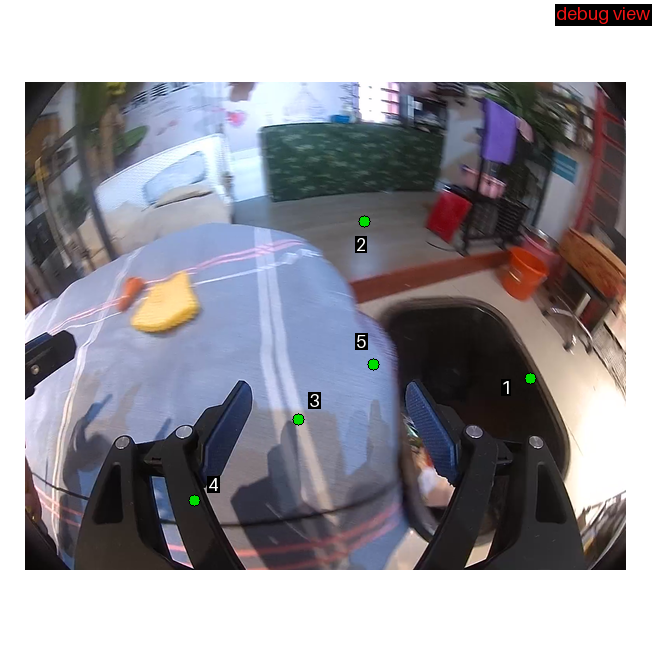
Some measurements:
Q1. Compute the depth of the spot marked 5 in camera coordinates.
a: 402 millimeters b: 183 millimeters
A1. b

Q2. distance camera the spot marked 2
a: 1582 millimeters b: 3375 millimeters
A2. a

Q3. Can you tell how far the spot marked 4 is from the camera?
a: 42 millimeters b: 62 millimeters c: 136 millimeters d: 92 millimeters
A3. a

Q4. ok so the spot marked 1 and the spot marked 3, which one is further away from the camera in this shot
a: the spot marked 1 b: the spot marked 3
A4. a

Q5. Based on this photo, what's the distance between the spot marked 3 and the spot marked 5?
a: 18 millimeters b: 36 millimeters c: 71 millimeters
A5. c

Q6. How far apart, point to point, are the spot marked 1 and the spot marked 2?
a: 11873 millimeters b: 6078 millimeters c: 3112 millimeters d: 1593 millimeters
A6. d

